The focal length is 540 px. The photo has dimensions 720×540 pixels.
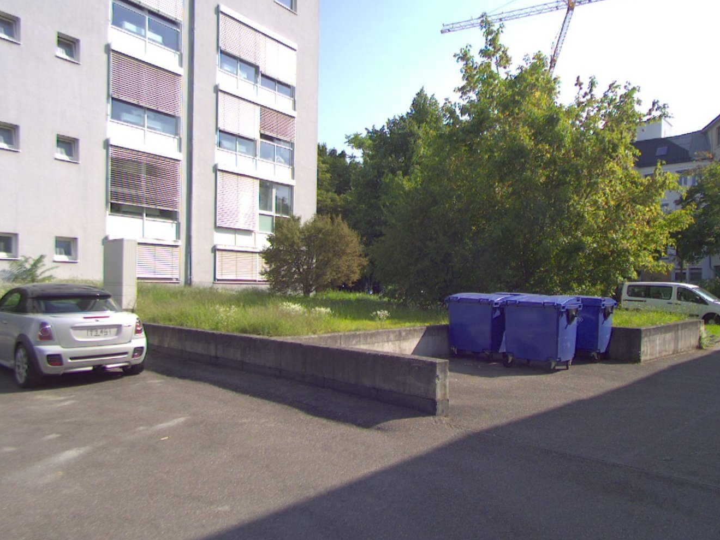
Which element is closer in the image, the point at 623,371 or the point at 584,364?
the point at 623,371

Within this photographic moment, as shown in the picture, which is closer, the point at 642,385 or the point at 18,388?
the point at 18,388

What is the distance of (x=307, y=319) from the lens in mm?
9049

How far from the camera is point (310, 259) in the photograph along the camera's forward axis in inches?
767

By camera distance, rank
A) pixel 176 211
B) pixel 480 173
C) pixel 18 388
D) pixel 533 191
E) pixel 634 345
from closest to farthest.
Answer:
1. pixel 18 388
2. pixel 634 345
3. pixel 533 191
4. pixel 480 173
5. pixel 176 211

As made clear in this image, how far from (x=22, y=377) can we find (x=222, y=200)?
49.3 ft

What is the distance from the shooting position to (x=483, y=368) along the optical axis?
31.3ft

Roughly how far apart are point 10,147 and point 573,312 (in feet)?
52.4

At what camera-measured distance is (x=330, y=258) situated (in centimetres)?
1996

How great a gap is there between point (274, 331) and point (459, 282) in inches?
311

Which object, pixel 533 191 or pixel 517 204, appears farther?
pixel 517 204

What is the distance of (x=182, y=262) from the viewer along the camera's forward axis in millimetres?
20665

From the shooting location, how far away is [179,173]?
2058 centimetres

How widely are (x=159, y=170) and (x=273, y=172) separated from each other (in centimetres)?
489

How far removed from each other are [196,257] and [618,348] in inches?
609

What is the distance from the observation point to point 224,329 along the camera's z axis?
9.01 meters

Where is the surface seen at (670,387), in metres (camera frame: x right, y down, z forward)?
(4.84, 1.76, 8.27)

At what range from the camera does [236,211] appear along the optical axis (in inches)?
889

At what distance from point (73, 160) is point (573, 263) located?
15.5 meters

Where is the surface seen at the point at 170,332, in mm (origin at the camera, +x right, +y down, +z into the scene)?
(-3449, 1106, 9936)

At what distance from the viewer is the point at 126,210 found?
839 inches

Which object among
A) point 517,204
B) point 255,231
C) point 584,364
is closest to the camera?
point 584,364

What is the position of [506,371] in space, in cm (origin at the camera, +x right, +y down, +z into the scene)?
(260, 173, 945)
